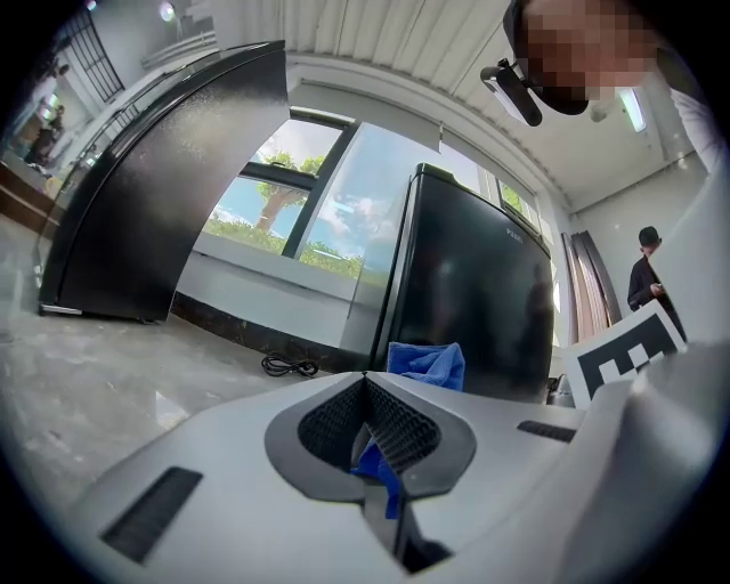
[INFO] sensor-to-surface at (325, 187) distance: 105.3cm
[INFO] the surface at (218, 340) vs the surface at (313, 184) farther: The surface at (313, 184)
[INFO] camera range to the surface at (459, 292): 21.5cm
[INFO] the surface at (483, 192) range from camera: 155.2cm
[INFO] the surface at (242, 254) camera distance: 63.0cm
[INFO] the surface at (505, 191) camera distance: 165.2cm
